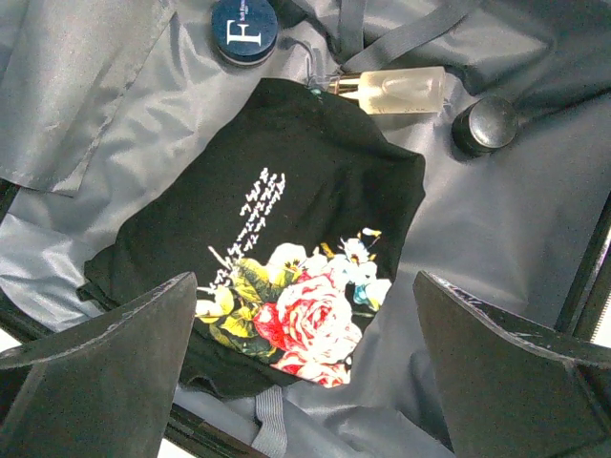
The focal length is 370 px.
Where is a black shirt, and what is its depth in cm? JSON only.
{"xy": [286, 191], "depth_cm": 32.2}
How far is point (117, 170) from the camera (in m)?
0.35
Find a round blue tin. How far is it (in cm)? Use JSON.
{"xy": [244, 29], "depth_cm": 35.6}
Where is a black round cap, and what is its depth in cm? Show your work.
Location: (485, 124)
Endpoints: (473, 104), (496, 150)
Size in the image = sqrt((496 - 473)^2 + (150 - 104)^2) = 51 px
True size: about 4.4 cm
Distance from the camera = focal length * true size / size in the image = 370 * 4.4 / 51 = 31.9 cm
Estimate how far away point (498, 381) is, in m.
0.08
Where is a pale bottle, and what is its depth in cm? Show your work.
Location: (401, 91)
Endpoints: (337, 95), (444, 89)
Size in the image = sqrt((444 - 337)^2 + (95 - 89)^2) = 107 px
True size: about 9.1 cm
Distance from the camera = focal length * true size / size in the image = 370 * 9.1 / 107 = 31.5 cm
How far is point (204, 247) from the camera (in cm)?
31.3
